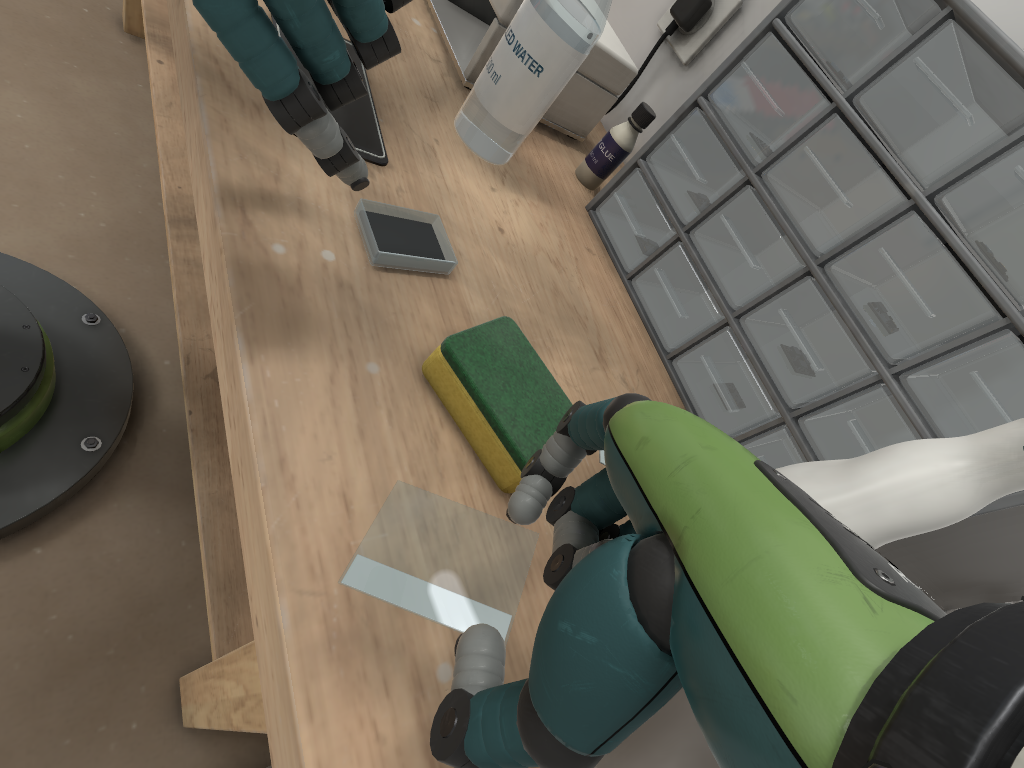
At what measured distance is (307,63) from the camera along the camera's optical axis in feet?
0.556

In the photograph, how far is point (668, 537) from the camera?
3.63 inches

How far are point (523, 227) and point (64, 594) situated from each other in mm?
871

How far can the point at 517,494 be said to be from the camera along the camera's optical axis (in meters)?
0.187

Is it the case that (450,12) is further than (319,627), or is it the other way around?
(450,12)

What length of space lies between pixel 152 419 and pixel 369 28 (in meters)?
0.976

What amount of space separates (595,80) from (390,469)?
1.691 feet

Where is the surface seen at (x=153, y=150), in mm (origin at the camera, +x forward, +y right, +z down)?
(1170, -874, -569)

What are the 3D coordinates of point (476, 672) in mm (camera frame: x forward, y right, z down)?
(138, -10, 83)

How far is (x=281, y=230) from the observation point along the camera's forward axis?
0.907ft

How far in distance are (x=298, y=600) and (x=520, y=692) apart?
11.7 cm

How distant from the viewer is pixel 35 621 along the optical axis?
0.692 meters

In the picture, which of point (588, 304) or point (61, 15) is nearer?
point (588, 304)

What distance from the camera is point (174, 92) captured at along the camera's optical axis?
980 mm

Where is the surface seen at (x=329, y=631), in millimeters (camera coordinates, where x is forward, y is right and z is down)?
(195, -74, 101)

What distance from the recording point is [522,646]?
0.793 ft

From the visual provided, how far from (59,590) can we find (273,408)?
81.1 cm

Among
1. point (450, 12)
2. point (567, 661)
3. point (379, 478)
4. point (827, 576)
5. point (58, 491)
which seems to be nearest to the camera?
point (827, 576)

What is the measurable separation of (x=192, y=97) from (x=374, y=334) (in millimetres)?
193

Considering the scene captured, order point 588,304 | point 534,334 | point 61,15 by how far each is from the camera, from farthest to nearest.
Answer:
point 61,15 → point 588,304 → point 534,334

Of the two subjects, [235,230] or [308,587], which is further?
[235,230]

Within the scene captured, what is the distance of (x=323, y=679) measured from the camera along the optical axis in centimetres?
18.6

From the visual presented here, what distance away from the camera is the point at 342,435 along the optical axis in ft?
0.783
